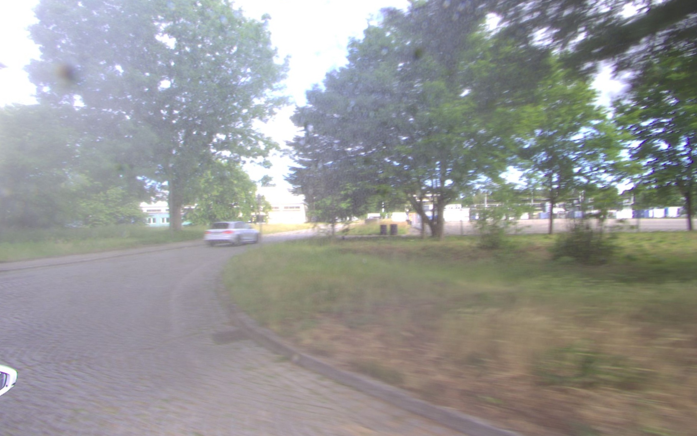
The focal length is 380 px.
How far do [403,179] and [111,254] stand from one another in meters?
14.6

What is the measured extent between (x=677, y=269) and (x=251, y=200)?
55688 millimetres

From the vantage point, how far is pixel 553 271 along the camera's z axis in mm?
7644

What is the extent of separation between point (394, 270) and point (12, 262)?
1438cm

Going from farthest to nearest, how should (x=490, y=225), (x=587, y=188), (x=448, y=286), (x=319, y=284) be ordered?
1. (x=587, y=188)
2. (x=490, y=225)
3. (x=319, y=284)
4. (x=448, y=286)

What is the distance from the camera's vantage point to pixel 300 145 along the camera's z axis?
2109cm

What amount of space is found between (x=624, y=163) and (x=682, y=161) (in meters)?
4.58

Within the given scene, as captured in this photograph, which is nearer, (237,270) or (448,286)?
(448,286)

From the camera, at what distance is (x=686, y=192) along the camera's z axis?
20.1 metres

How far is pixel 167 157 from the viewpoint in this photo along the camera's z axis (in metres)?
27.7

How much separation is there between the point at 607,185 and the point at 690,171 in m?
3.57

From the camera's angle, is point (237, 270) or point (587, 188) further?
point (587, 188)

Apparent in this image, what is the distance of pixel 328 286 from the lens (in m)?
7.03

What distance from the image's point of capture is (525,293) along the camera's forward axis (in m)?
5.95

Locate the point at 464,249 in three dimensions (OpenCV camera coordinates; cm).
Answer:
(402, 107, 1307)

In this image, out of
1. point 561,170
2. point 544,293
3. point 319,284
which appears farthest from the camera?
point 561,170

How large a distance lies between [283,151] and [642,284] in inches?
998

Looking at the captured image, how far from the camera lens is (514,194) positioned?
19265mm

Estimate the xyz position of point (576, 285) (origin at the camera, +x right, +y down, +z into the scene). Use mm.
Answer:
(3925, 1119, 6484)

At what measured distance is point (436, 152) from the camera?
18432 mm

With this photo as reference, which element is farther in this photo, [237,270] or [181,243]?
[181,243]

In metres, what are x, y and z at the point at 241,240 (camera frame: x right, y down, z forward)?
(-6.28, 1.26, 22.11)

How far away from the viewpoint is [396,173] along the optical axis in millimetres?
18948
